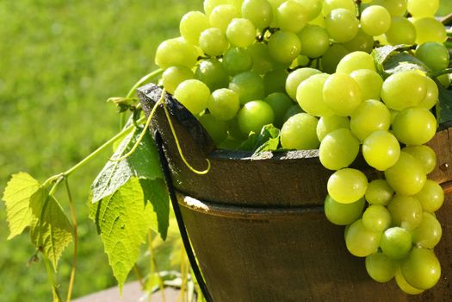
Operator: Looking at the grape leaf at pixel (131, 221), how wide is it?
Robot: 4 cm
Operator: Set the gripper width for the green grape at pixel (414, 126): how wide is it?
Robot: 2 cm
Operator: Where along the depth axis is the grape leaf at pixel (131, 221), counting from the camera?
Robot: 65 cm
Operator: depth from camera for the green grape at pixel (414, 126)
Robot: 52 cm
